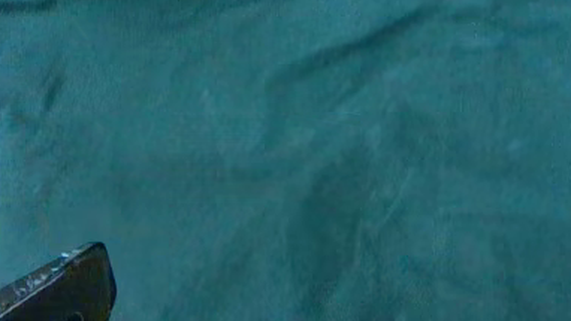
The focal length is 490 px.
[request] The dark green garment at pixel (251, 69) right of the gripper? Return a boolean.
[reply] false
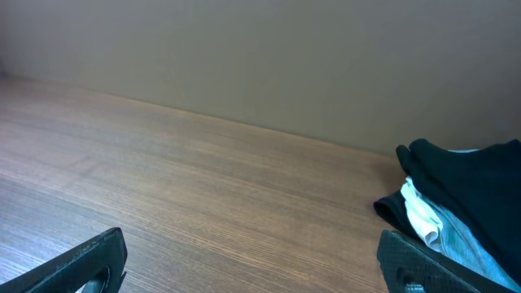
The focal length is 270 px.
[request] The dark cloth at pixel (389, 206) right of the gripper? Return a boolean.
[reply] true
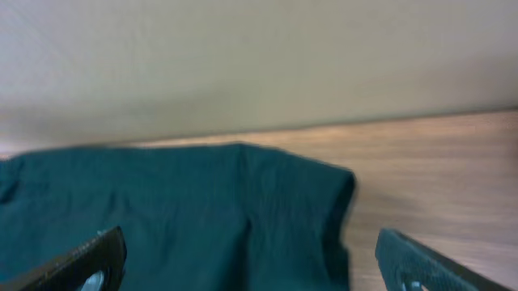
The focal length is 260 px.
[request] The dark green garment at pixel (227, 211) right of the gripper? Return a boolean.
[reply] false
